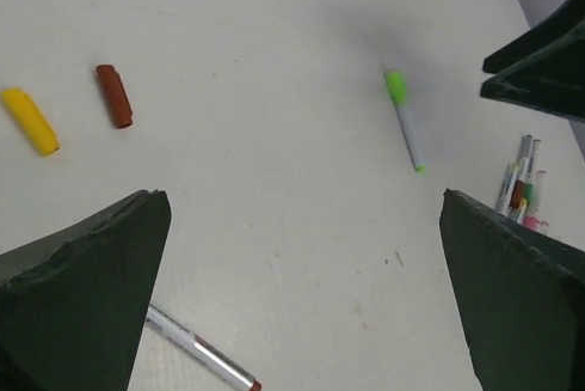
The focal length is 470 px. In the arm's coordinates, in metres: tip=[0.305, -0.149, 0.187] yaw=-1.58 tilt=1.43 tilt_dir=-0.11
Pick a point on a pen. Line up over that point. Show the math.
Pen: at (194, 343)
Spot straight below the gripper: (131, 291)
Error right in the image ≈ 0.040 m
Error up in the image ≈ -0.025 m
Image right, in the arm's axes = (cos(yaw), sin(yaw)) = (cos(-1.58), sin(-1.58)) = (-0.009, -1.000)
Image up, in the arm's axes = (-sin(yaw), cos(yaw)) = (1.000, -0.009)
Move = error right × image right + error up × image up = 0.040 × (-0.009, -1.000) + (-0.025) × (1.000, -0.009) = (-0.025, -0.040) m
New position = tip + move = (0.305, -0.149) + (-0.025, -0.040) = (0.280, -0.189) m
Length of the move = √((-0.025)² + (-0.040)²) = 0.047 m
Lined up before the move (within 0.02 m)? 0.047 ≥ 0.02, so no
